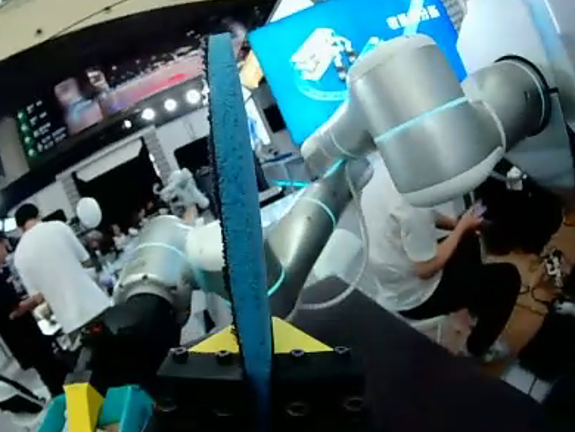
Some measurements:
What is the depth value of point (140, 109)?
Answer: 17.4 ft.
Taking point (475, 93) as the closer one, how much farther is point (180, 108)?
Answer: 17.4 ft.
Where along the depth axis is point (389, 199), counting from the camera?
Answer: 3.3 ft.
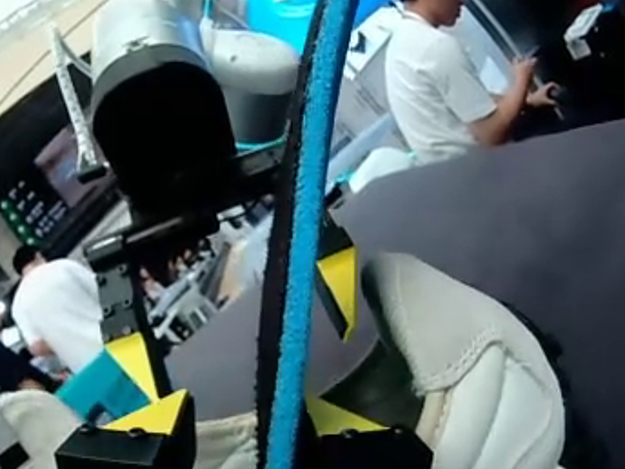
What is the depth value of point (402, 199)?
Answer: 2.1 ft.
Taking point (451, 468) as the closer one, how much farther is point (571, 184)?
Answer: 0.7 ft.
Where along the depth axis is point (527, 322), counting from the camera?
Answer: 0.7 ft.
